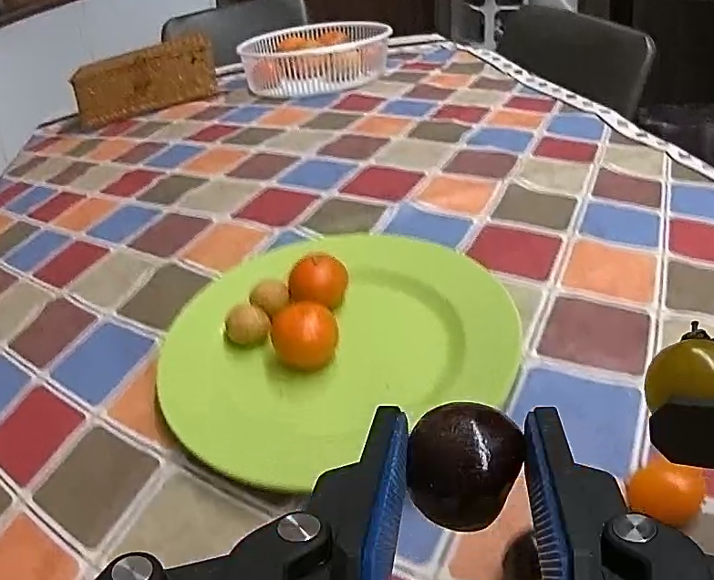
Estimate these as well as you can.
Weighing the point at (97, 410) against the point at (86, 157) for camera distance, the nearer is the point at (97, 410).
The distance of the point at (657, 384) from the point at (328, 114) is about 683 mm.
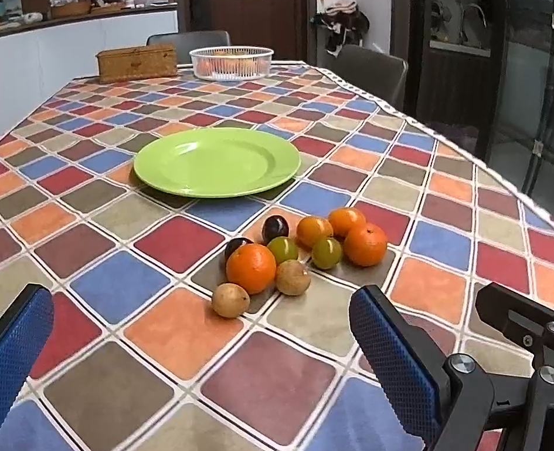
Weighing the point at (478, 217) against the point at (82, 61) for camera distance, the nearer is the point at (478, 217).
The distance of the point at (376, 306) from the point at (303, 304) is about 188 mm.
